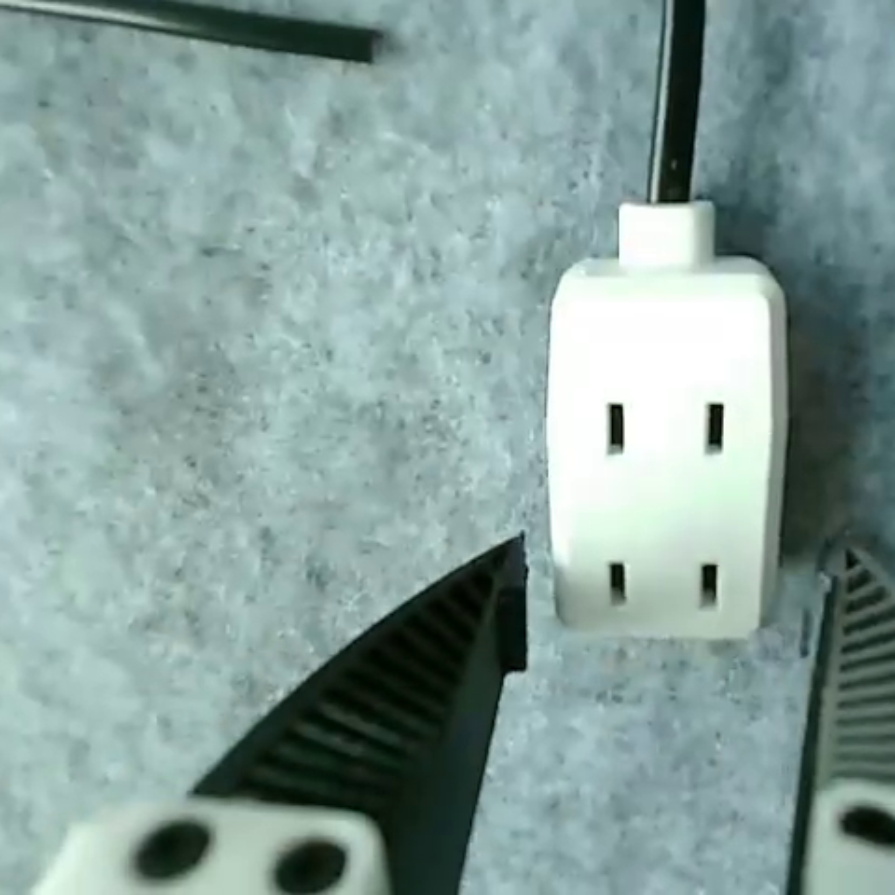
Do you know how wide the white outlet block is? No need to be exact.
3 centimeters.

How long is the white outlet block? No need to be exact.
6 centimeters.

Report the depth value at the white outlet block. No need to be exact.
10 centimeters.

